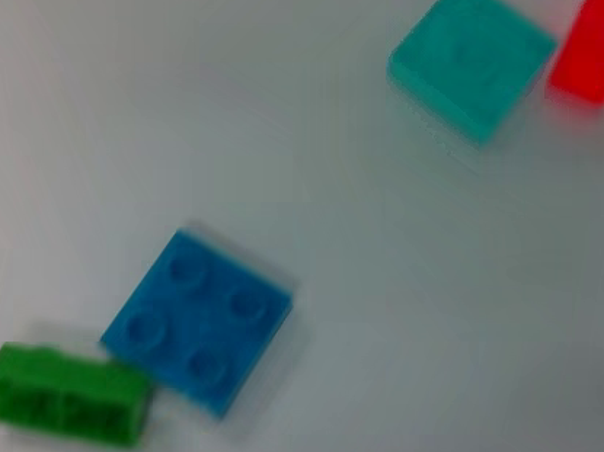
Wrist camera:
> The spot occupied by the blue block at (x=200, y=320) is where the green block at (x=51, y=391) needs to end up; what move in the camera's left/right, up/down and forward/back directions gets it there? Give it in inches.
1.2 inches right, 0.6 inches up, 0.2 inches forward
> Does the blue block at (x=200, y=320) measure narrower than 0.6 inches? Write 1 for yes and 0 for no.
0
